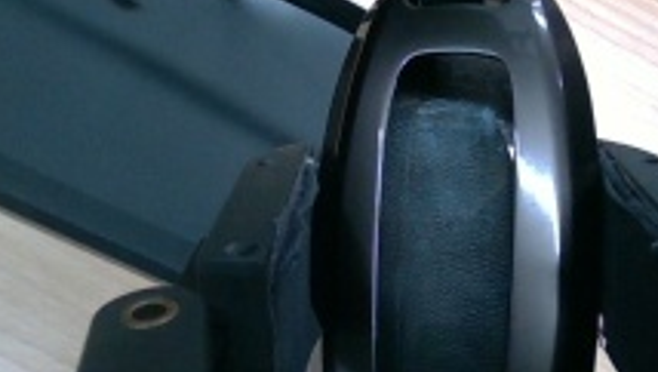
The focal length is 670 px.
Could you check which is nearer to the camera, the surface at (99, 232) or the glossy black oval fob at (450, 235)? the glossy black oval fob at (450, 235)
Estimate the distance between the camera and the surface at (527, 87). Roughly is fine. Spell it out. ninety millimetres
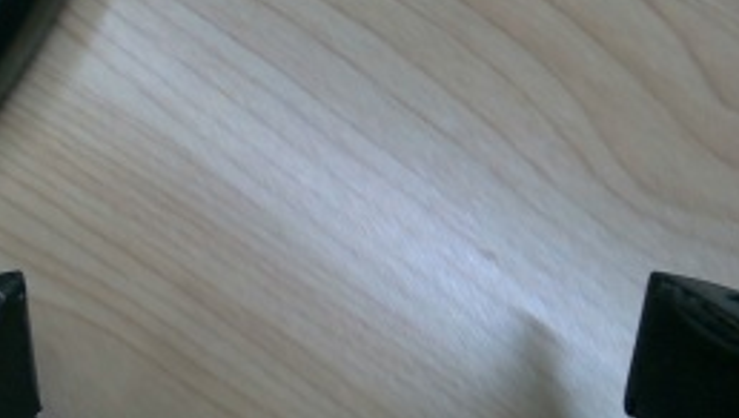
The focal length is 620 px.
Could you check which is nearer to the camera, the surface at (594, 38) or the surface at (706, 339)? the surface at (706, 339)
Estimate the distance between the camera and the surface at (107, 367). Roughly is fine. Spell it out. one hundred nine millimetres
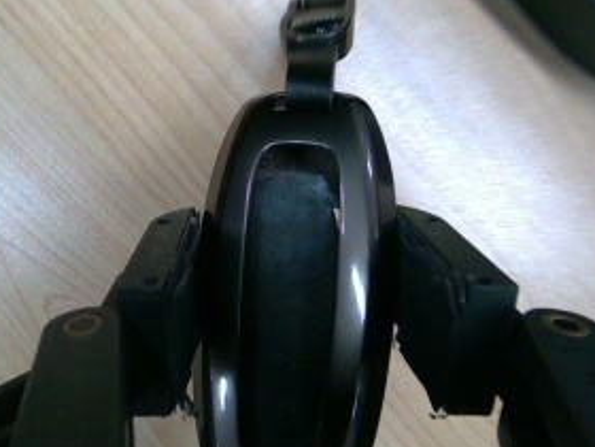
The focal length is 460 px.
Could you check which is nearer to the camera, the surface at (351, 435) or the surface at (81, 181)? the surface at (351, 435)
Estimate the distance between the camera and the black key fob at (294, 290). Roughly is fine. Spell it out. eighty-nine millimetres
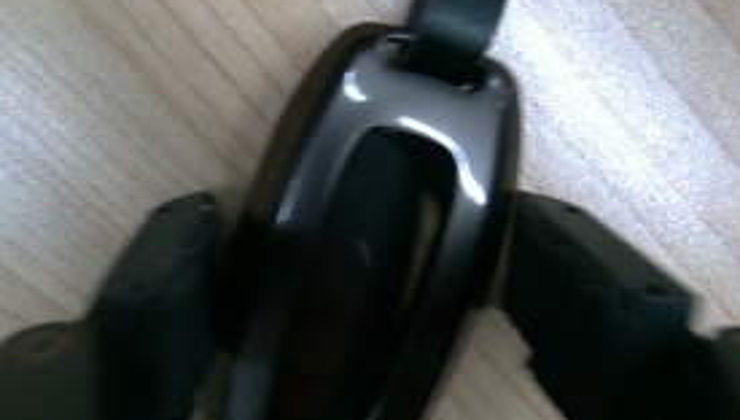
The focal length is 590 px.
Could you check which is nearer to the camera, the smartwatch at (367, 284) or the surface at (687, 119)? the smartwatch at (367, 284)
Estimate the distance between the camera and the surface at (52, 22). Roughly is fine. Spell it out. ninety-four millimetres
